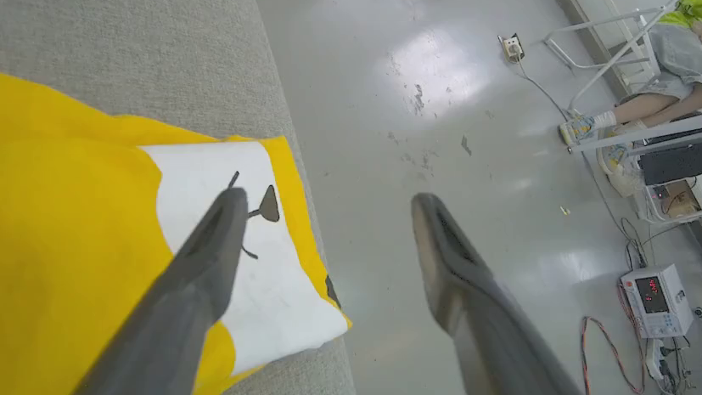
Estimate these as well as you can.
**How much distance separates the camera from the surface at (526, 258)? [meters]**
1.32 m

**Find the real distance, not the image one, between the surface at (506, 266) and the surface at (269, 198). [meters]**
1.12 m

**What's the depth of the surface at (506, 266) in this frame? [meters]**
1.21 m

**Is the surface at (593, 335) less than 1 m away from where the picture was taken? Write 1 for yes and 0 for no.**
0

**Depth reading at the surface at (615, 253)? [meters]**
1.90 m

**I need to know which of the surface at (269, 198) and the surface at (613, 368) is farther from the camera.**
The surface at (613, 368)

